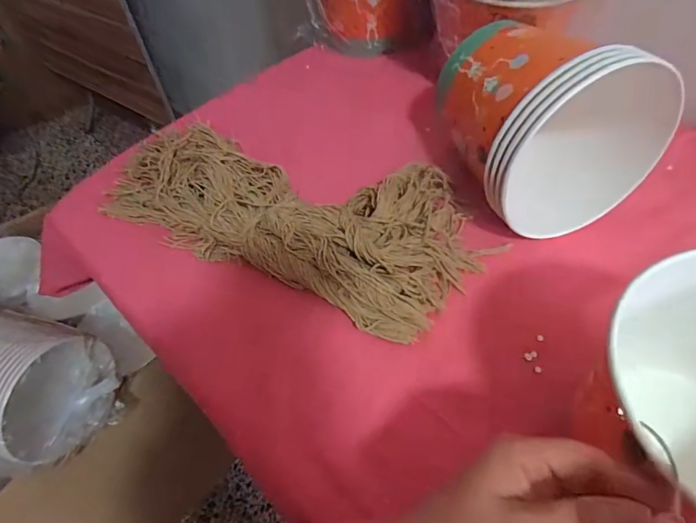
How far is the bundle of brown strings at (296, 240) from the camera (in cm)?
44.0
